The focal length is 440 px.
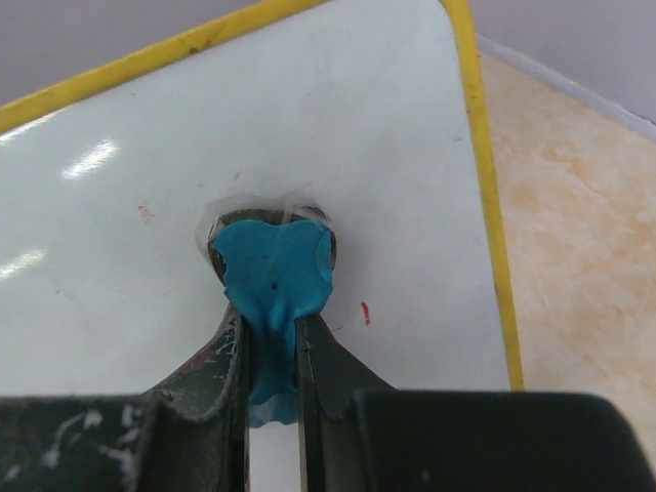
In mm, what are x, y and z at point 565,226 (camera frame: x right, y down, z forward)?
(185, -16, 361)

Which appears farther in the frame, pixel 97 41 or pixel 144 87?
pixel 97 41

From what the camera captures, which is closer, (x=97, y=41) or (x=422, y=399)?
(x=422, y=399)

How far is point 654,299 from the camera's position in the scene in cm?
32.9

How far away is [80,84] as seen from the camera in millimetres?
109

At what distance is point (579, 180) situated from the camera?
378 mm

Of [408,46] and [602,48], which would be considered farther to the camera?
[602,48]

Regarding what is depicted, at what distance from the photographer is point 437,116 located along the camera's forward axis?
14.4 cm

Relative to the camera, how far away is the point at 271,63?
0.119 m

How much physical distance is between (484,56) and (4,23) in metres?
0.463

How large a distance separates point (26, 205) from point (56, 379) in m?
0.062

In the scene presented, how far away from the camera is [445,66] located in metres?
0.138

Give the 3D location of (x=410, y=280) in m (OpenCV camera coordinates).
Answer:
(0.029, 0.012, 0.162)

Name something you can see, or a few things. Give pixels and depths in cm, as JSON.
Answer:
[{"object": "blue wipe", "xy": [273, 269], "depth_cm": 11.8}]

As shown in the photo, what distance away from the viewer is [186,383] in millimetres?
79

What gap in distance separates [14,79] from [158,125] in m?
0.433

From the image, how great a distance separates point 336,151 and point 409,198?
0.032 m

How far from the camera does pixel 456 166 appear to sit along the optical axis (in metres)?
0.152
